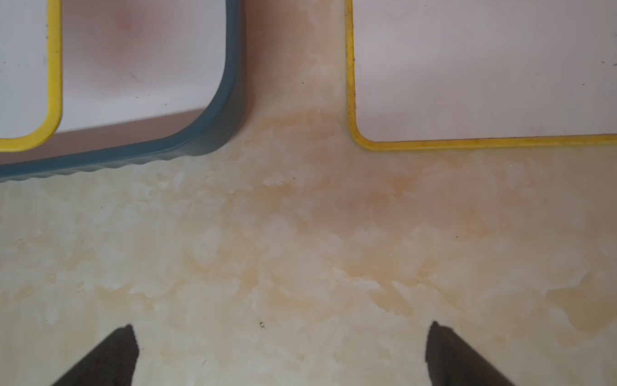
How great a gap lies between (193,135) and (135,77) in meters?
0.131

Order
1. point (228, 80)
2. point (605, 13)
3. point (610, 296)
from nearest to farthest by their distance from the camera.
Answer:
1. point (228, 80)
2. point (610, 296)
3. point (605, 13)

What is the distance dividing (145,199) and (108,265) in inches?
2.25

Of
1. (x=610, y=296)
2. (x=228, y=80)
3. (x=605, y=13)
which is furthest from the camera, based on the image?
(x=605, y=13)

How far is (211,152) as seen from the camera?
0.237 meters

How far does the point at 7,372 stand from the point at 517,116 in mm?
429

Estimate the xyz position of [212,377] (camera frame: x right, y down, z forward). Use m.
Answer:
(-0.069, 0.121, 0.218)

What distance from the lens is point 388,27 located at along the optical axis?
24.3cm

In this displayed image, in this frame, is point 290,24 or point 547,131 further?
point 290,24

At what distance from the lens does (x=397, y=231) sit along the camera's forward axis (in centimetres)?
22.5

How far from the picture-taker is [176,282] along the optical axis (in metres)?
0.229

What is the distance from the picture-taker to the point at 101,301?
0.759 feet

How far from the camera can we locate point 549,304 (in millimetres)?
214

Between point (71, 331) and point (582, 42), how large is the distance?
430mm

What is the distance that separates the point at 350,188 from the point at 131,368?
0.557ft

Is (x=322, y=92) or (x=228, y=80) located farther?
(x=322, y=92)

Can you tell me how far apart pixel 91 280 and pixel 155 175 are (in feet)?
0.310

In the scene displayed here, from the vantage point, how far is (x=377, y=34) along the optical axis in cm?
24.3

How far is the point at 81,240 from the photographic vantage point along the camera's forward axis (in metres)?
0.240

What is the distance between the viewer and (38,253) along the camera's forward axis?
0.792 feet

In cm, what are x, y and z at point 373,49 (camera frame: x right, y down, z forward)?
(5.0, -10.5, 24.2)

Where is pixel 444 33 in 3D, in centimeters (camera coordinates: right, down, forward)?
(10.2, -11.4, 24.1)

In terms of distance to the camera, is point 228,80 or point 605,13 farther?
point 605,13
